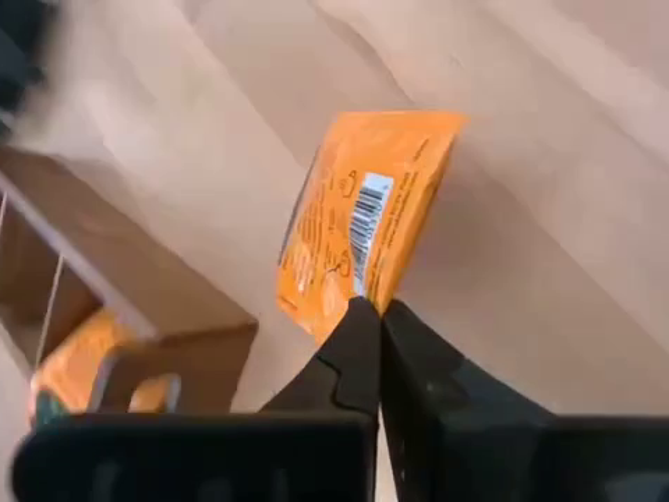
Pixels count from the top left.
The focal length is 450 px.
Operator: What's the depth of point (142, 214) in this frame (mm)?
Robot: 244 millimetres.
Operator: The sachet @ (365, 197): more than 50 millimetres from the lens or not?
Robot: Yep.
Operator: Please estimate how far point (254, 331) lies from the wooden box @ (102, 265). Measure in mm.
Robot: 68 millimetres.
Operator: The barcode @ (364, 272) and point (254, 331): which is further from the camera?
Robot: Point (254, 331).
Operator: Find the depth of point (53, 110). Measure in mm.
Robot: 311 millimetres.
